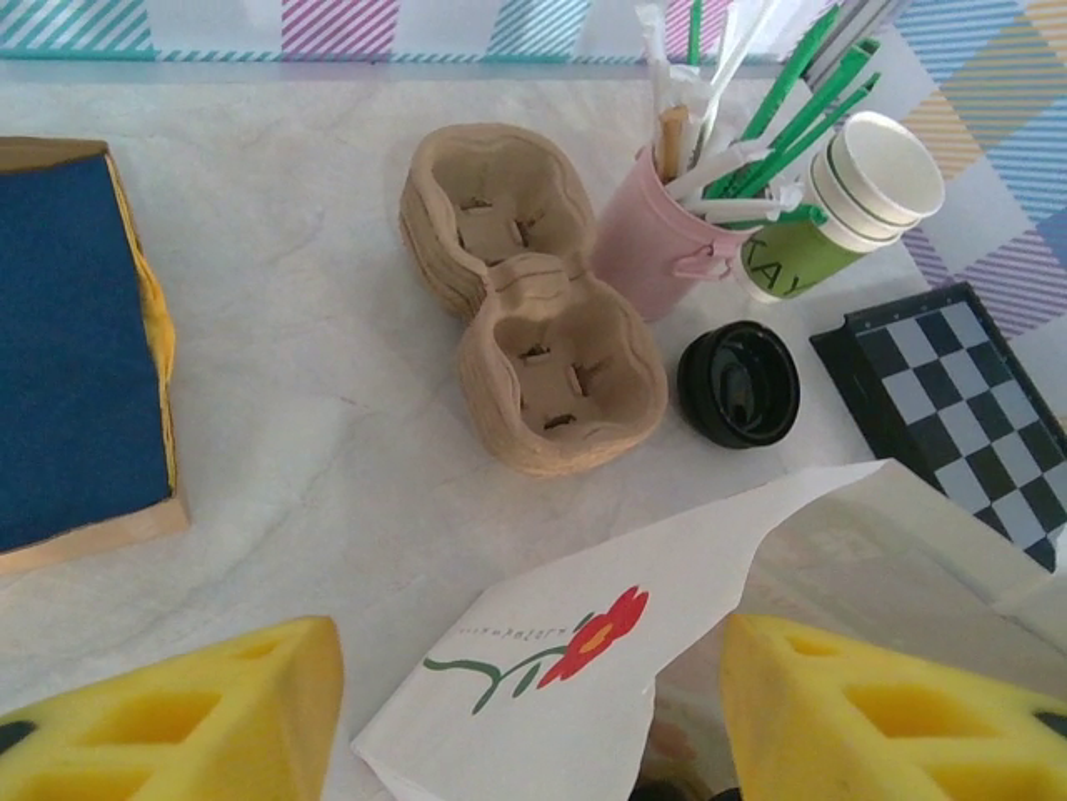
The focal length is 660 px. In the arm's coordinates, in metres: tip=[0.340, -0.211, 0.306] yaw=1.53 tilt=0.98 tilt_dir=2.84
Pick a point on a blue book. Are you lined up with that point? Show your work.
Blue book: pixel (69, 351)
Where the gripper would land, going straight down: (325, 714)
Gap right in the picture ≈ -0.148 m
Gap up in the picture ≈ 0.160 m
Picture right, in the arm's axes = (cos(yaw), sin(yaw)) = (cos(1.53), sin(1.53)) = (0.041, 0.999)
Picture up, in the arm's axes = (-sin(yaw), cos(yaw)) = (-0.999, 0.041)
Move = gap right * picture right + gap up * picture up = -0.148 * (0.041, 0.999) + 0.160 * (-0.999, 0.041) = (-0.166, -0.141) m
Goal = tip + move = (0.340, -0.211) + (-0.166, -0.141) = (0.174, -0.352) m
Length of the move = sqrt((-0.166)^2 + (-0.141)^2) = 0.218 m
Lined up (within 0.02 m)? 0.218 >= 0.02, so no
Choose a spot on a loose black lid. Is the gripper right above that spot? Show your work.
Loose black lid: pixel (739, 386)
Where the gripper would land, going straight down: (325, 714)
Gap right in the picture ≈ 0.261 m
Gap up in the picture ≈ 0.216 m
Picture right, in the arm's axes = (cos(yaw), sin(yaw)) = (cos(1.53), sin(1.53)) = (0.041, 0.999)
Picture up, in the arm's axes = (-sin(yaw), cos(yaw)) = (-0.999, 0.041)
Move = gap right * picture right + gap up * picture up = 0.261 * (0.041, 0.999) + 0.216 * (-0.999, 0.041) = (-0.205, 0.270) m
Goal = tip + move = (0.340, -0.211) + (-0.205, 0.270) = (0.135, 0.059) m
Length of the move = sqrt((-0.205)^2 + 0.270^2) = 0.339 m
Lined up (within 0.02 m)? 0.339 >= 0.02, so no
